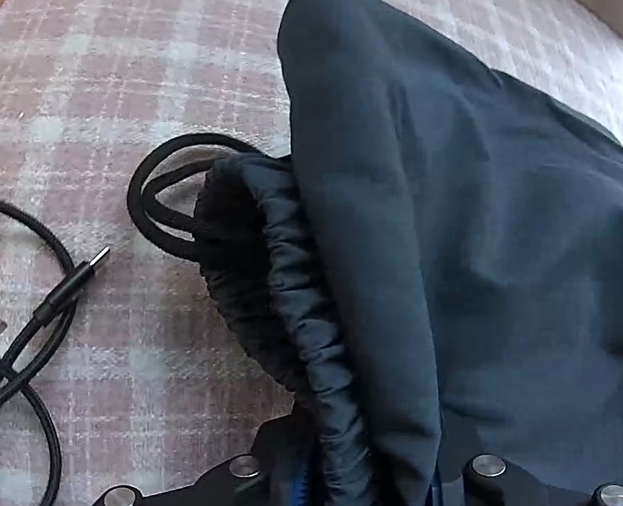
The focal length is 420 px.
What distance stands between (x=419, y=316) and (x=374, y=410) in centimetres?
2.0

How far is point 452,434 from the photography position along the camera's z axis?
81 mm

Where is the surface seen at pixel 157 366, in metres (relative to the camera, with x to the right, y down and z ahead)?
(-0.057, 0.040, 0.143)

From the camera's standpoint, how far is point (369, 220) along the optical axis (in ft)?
0.261

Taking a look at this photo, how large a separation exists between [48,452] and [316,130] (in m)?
0.138

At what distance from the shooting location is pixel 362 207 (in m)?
0.080

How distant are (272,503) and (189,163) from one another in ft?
0.439

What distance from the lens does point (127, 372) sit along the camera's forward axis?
0.453 ft

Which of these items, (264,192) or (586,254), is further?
(586,254)

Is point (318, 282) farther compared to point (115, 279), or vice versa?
point (115, 279)

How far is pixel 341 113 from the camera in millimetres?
84

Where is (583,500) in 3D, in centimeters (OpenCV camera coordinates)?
(4.9, 4.6, 5.7)

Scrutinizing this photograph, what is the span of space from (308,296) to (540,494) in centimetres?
5.7

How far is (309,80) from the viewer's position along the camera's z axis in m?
0.088

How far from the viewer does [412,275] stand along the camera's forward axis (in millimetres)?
80

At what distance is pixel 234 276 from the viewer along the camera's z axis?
120mm

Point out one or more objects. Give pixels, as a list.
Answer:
- bed (115, 34)
- dark garment (485, 235)
- black cable (58, 299)
